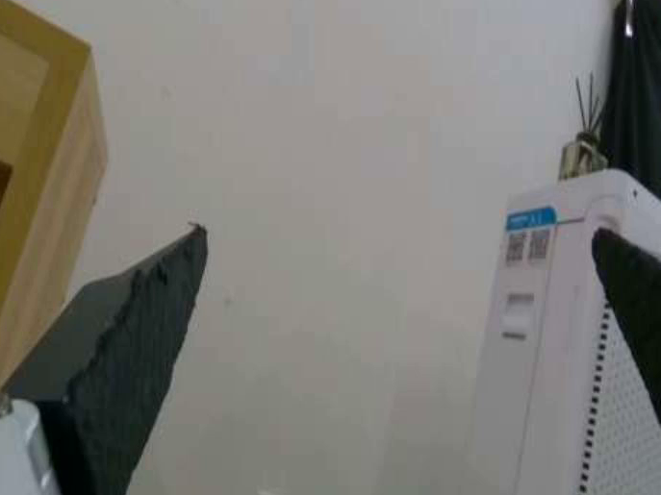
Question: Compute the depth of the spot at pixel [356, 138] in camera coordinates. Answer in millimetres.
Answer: Roughly 1223 millimetres.

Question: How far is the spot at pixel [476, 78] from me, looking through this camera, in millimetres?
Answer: Roughly 1358 millimetres.

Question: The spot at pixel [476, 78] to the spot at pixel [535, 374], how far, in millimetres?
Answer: Roughly 796 millimetres.

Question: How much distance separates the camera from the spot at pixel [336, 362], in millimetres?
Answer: Roughly 1187 millimetres.

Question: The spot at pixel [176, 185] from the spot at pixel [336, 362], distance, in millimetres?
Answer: Roughly 498 millimetres.

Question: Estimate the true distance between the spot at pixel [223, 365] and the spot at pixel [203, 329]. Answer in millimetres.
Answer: Roughly 80 millimetres.

